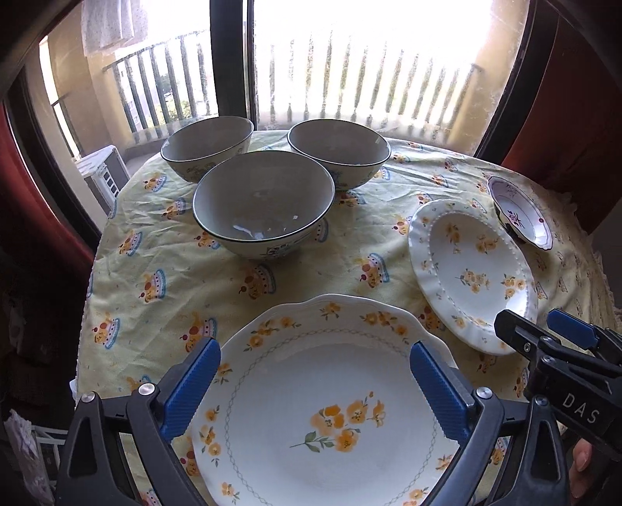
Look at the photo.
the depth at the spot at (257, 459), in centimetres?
13.7 cm.

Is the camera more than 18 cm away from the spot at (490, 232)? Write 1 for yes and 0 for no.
1

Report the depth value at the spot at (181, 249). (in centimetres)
23.6 cm.

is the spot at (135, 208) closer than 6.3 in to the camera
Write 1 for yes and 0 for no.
0

